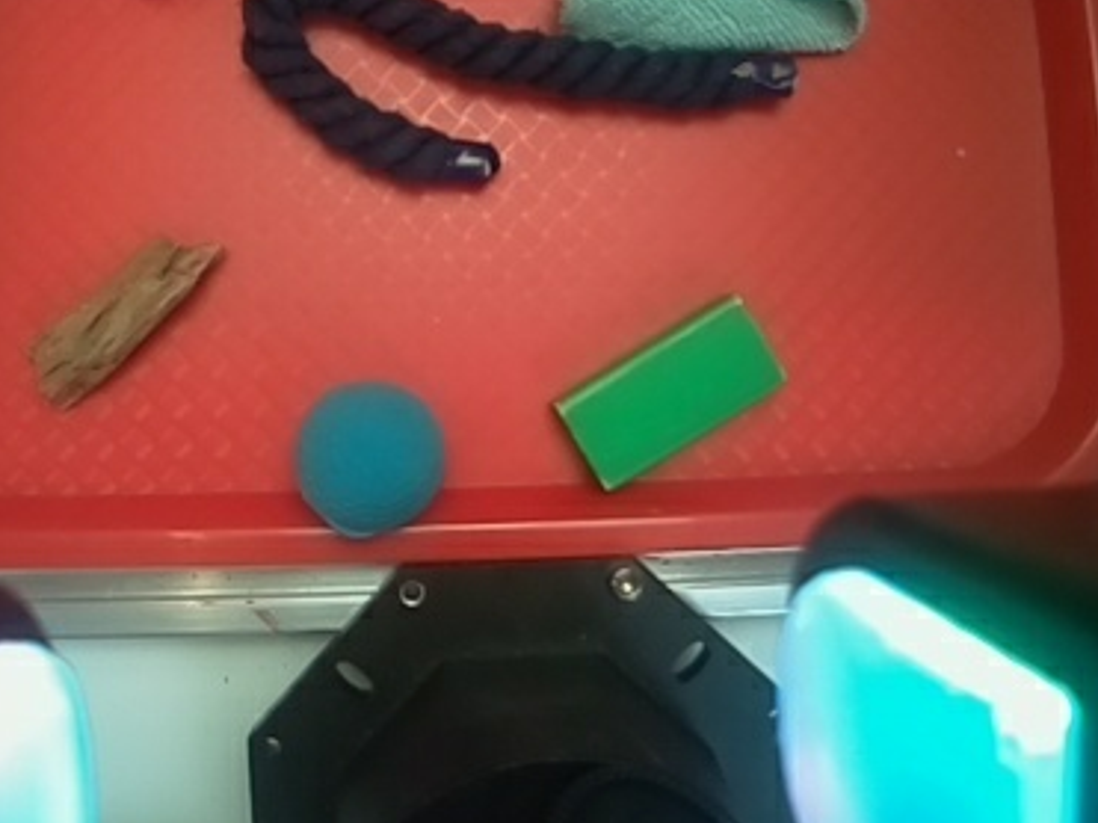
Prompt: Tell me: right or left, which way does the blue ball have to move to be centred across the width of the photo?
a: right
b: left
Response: a

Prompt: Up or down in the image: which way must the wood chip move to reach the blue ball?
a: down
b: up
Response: a

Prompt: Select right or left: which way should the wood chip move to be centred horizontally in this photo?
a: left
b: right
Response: b

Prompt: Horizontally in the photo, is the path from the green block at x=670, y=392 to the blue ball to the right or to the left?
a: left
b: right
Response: a

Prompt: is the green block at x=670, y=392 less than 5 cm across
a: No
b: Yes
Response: b

